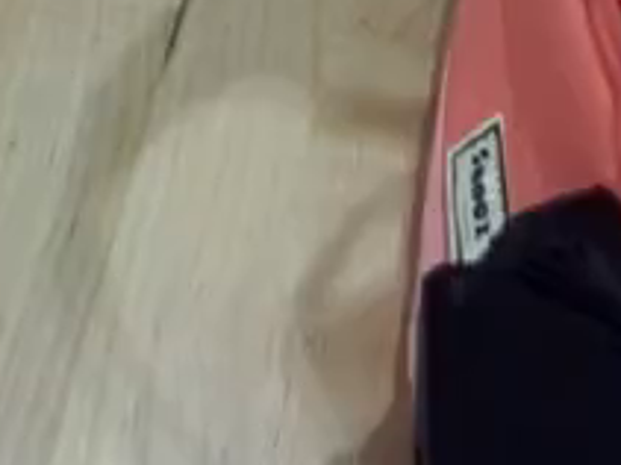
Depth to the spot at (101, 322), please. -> 27.3 cm
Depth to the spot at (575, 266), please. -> 14.4 cm
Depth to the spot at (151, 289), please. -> 27.8 cm
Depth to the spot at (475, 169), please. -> 23.7 cm
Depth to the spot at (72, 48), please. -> 31.2 cm
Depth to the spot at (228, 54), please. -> 31.3 cm
